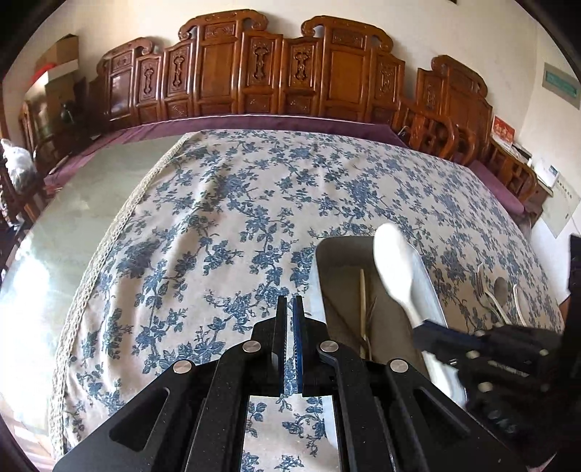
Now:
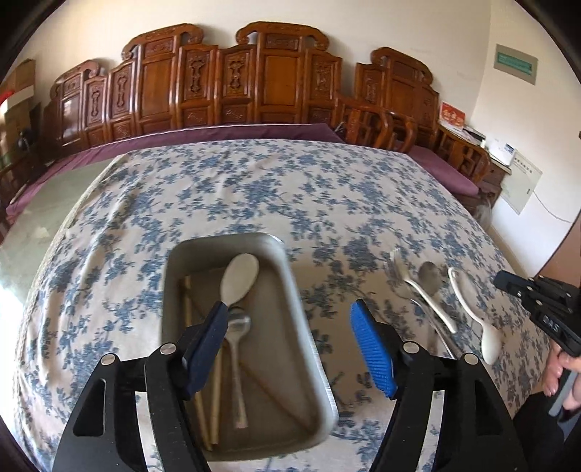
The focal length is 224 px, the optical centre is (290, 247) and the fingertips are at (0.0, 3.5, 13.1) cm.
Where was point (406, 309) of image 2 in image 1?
[486, 317]
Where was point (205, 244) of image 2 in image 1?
[339, 243]
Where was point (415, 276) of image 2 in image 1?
[490, 288]
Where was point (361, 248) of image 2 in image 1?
[453, 259]
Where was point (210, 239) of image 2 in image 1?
[344, 238]
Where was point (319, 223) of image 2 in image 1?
[419, 231]
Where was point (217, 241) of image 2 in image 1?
[349, 241]
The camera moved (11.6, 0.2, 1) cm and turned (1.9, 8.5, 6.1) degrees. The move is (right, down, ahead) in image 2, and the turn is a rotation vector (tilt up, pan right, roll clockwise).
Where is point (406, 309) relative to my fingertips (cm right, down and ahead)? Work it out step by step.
Match in image 1: (486, 317)
Lens distortion: too large to triangulate
Depth ≈ 25.1 cm
Right of the camera ≈ 14.9 cm
Down from the camera ≈ 8.0 cm
Offset = (right, down, depth) − fingertips = (14.9, 8.0, 25.1) − (0.0, 3.5, 13.1) = (14.9, 4.5, 12.0) cm
Between the fingers? no
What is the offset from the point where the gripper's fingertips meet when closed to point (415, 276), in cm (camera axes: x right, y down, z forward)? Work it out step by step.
Match in image 1: (490, 288)
Lens distortion: too large to triangulate
Depth ≈ 29.1 cm
Right of the camera ≈ 18.4 cm
Down from the camera ≈ 4.3 cm
Offset = (right, down, depth) − fingertips = (18.4, 4.3, 29.1) − (0.0, 3.5, 13.1) = (18.4, 0.8, 16.0) cm
Between the fingers? no
